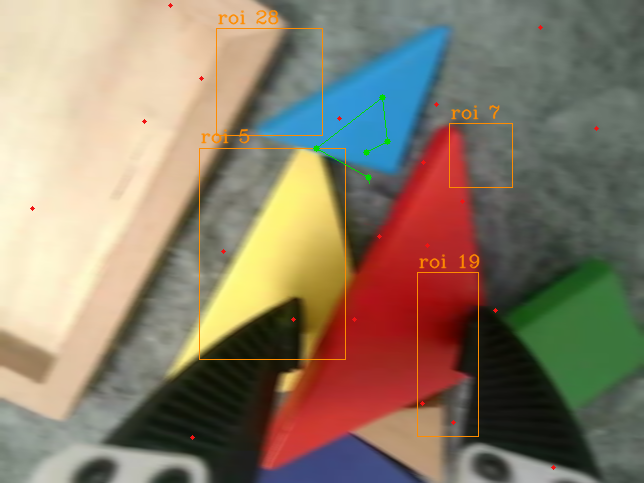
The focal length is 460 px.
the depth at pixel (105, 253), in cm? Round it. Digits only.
12
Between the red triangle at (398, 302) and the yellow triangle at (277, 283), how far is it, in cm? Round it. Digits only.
3
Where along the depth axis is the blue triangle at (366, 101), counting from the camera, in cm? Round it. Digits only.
10
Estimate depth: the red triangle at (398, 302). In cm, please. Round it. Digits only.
11
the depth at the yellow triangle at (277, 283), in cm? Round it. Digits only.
12
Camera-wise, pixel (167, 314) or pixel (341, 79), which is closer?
pixel (341, 79)
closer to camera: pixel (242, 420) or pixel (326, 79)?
pixel (242, 420)
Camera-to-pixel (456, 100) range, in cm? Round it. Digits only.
11
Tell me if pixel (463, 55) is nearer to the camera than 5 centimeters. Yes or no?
No
